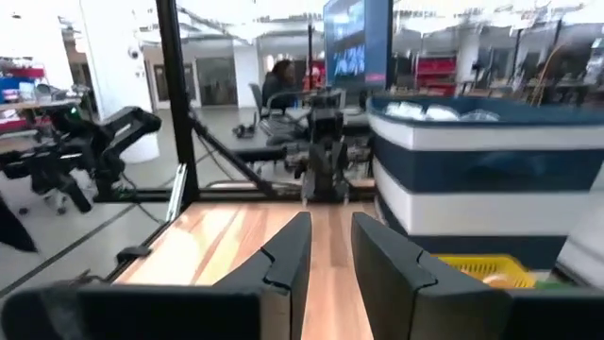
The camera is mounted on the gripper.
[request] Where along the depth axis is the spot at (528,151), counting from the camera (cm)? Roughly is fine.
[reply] 39 centimetres
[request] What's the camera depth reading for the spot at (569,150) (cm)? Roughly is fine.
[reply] 39 centimetres
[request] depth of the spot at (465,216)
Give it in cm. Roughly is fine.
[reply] 43 centimetres
